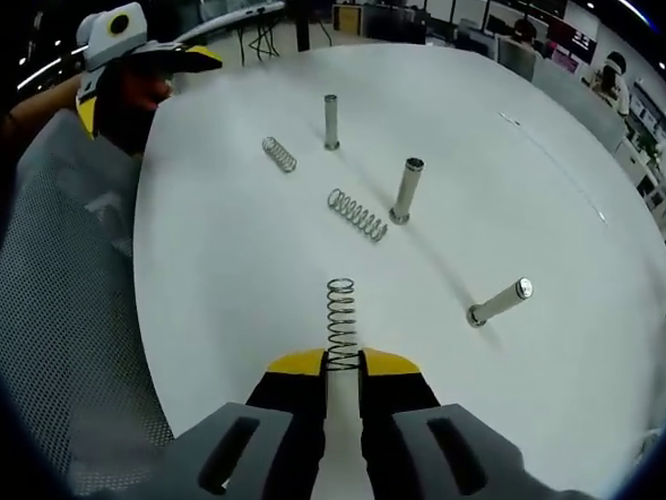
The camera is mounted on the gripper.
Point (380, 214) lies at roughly 18.9 cm from the camera.
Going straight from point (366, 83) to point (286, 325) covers 39.0 cm.
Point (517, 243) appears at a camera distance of 17.3 cm.
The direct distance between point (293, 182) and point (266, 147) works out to 6.3 cm.
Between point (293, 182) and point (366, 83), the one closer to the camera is point (293, 182).
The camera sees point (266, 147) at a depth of 23.2 cm.
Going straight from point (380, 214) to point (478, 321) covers 11.3 cm.
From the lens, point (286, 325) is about 14.7 cm away.
